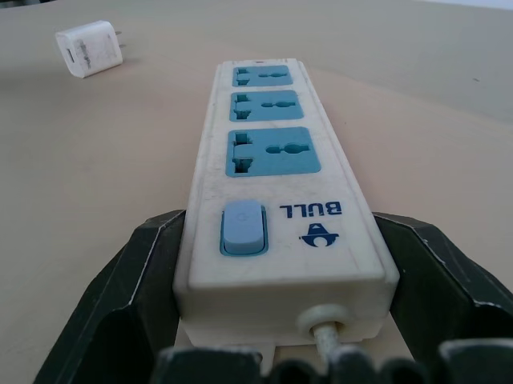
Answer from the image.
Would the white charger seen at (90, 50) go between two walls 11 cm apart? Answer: yep
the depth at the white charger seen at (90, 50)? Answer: about 0.289 m
